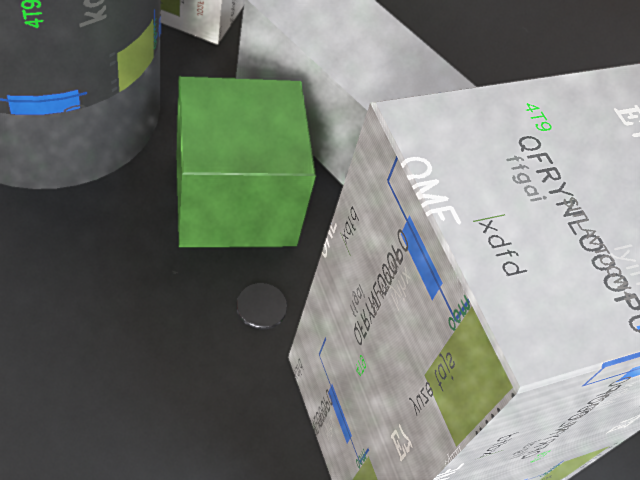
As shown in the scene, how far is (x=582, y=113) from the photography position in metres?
0.170

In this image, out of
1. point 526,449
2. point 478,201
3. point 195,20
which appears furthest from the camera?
point 195,20

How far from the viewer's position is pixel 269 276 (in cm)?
28.1

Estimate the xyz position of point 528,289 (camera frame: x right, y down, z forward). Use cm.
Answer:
(3.8, 0.9, 14.0)

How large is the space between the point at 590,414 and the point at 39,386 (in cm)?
16.7

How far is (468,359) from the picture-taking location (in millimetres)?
142

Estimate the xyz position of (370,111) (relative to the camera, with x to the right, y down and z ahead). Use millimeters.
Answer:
(11, -27, 162)

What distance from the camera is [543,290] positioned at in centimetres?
14.1

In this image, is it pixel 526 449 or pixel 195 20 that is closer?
pixel 526 449

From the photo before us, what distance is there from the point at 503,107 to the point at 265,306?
0.431 feet

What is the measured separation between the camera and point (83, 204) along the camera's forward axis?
0.933 feet

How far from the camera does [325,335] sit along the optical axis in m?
0.220

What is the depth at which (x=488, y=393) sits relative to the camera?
0.138 metres

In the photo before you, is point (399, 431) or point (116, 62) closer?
point (399, 431)

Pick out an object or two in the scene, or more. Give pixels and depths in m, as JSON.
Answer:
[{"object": "cube", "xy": [242, 162], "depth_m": 0.252}]

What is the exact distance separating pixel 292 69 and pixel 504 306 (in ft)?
0.603

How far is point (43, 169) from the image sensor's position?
0.276 metres
